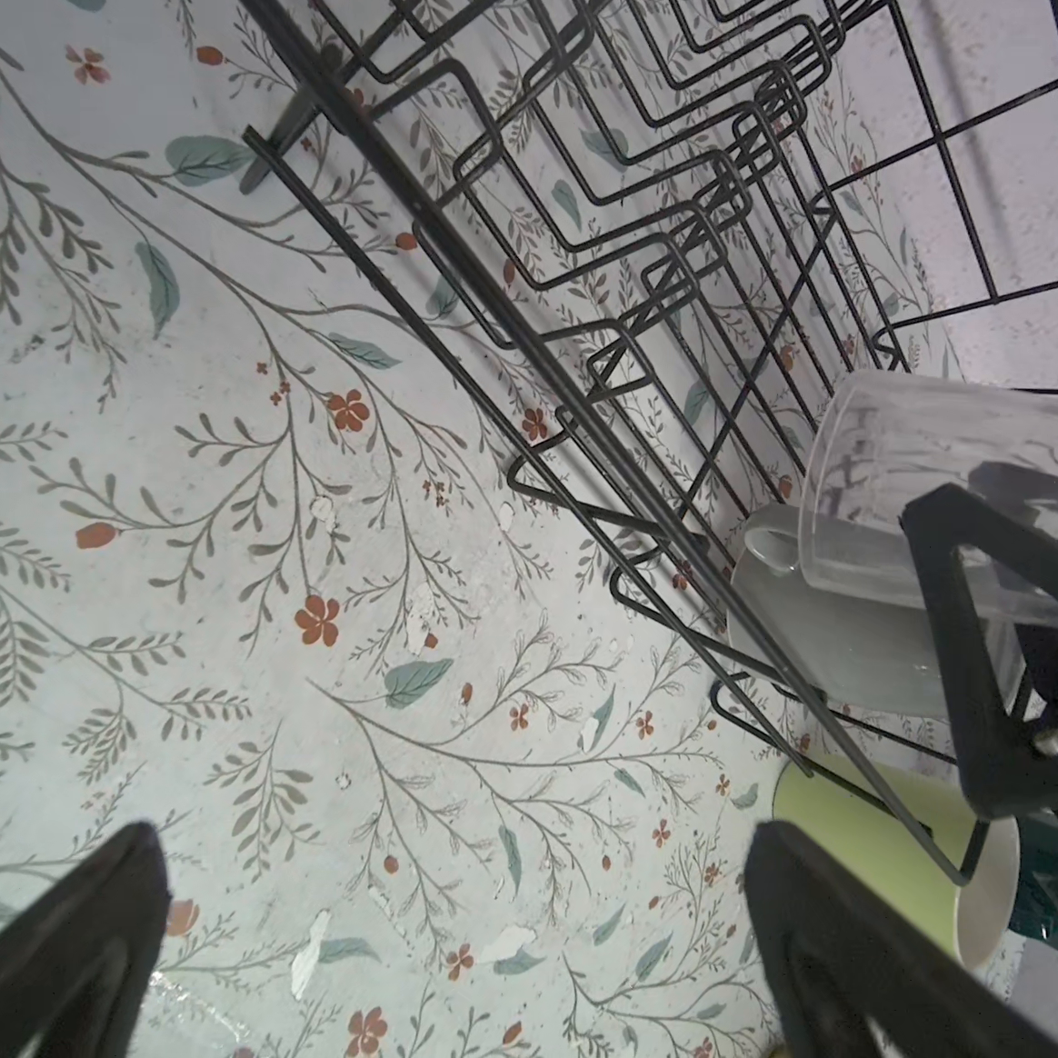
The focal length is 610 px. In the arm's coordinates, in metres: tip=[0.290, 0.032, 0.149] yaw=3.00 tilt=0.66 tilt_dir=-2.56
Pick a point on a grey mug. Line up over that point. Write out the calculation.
Grey mug: at (845, 648)
Going straight down, the gripper lands at: (252, 642)
Offset right in the picture ≈ 0.243 m
Offset up in the picture ≈ -0.018 m
Picture right, in the arm's axes = (cos(yaw), sin(yaw)) = (cos(3.00), sin(3.00)) = (-0.990, 0.141)
Picture up, in the arm's axes = (-sin(yaw), cos(yaw)) = (-0.141, -0.990)
Move = offset right · picture right + offset up · picture up = 0.243 · (-0.990, 0.141) + (-0.018) · (-0.141, -0.990) = (-0.238, 0.052) m
Target = tip + move = (0.290, 0.032) + (-0.238, 0.052) = (0.052, 0.084) m
Distance to move = √((-0.238)² + 0.052²) = 0.244 m
Lined up to begin with (within 0.02 m)? 0.244 ≥ 0.02, so no
